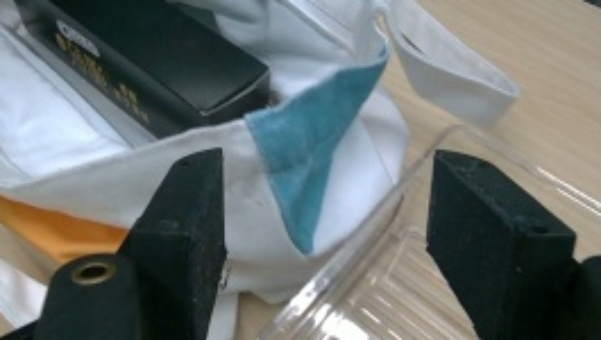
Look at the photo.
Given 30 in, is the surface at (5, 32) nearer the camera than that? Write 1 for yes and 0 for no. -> 1
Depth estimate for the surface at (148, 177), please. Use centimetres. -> roughly 17.3 cm
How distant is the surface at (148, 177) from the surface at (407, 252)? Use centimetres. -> roughly 14.5 cm
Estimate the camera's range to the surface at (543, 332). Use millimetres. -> roughly 76 mm
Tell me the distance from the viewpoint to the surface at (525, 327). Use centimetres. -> roughly 7.5 cm
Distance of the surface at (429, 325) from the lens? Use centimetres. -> roughly 23.6 cm
